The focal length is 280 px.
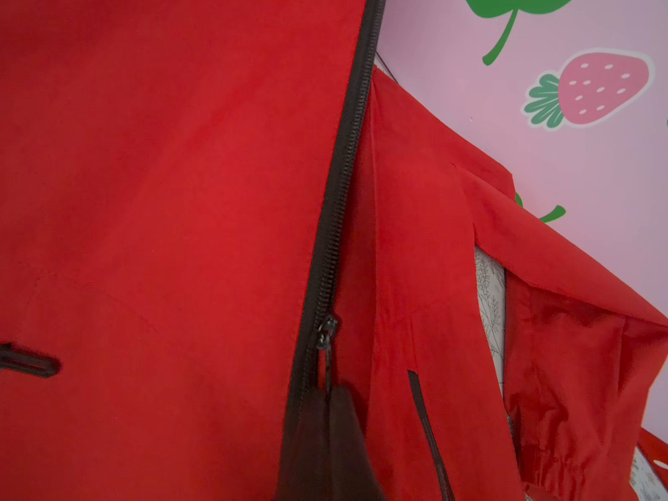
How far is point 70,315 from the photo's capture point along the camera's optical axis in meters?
0.116

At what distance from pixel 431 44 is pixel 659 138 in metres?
0.260

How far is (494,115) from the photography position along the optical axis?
0.363 metres

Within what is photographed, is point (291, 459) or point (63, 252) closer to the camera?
point (291, 459)

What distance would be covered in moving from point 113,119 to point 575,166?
0.434 meters

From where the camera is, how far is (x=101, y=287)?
0.117m

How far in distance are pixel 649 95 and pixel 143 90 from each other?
41.9 cm

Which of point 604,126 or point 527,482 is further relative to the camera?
point 604,126

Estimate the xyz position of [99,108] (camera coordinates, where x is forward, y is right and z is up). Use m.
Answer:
(0.122, -0.105, 0.059)

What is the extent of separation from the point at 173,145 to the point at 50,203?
2.29 inches

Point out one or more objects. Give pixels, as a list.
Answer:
- zipper slider (327, 332)

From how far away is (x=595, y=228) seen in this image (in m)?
0.345

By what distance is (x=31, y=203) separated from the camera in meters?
0.116

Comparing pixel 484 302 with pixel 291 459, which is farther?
pixel 484 302

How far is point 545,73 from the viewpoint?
1.031 feet

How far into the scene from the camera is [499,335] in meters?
0.335

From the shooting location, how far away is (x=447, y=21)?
13.88 inches

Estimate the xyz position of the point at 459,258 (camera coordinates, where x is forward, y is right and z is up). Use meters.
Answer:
(0.264, 0.115, -0.006)
